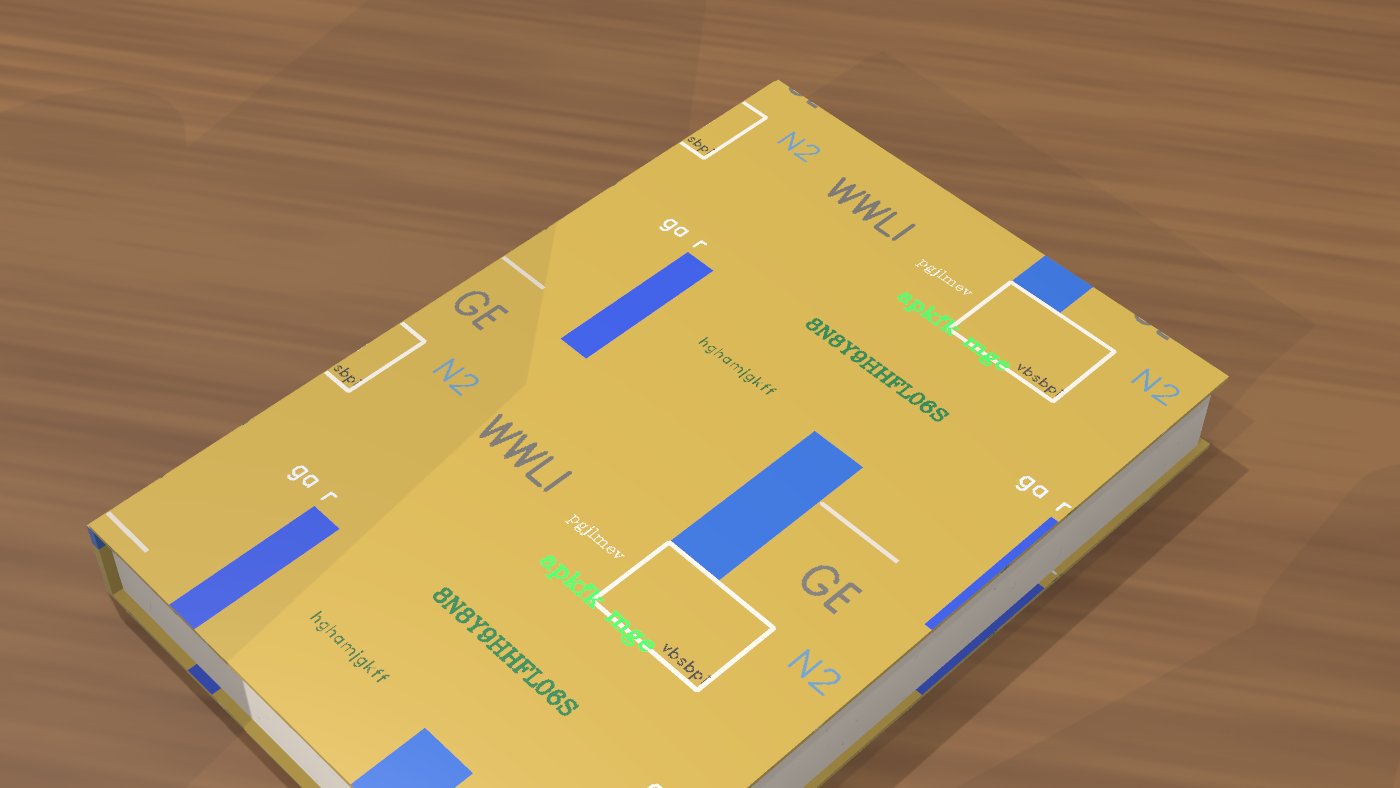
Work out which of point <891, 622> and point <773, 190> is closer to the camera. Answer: That's point <891, 622>.
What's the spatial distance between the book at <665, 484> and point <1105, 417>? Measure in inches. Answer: They're about 3.2 in apart.
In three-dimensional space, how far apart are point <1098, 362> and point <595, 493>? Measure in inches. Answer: roughly 3.8 in
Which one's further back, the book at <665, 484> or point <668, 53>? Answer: Point <668, 53> is farther.
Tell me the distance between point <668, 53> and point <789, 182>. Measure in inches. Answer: Approximately 2.8 in.
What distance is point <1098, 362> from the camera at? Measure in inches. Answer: Depth: 16.2 in.
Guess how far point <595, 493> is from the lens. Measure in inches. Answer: It's 15.3 in away.
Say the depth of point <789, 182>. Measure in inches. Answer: I'd say 17.4 in.
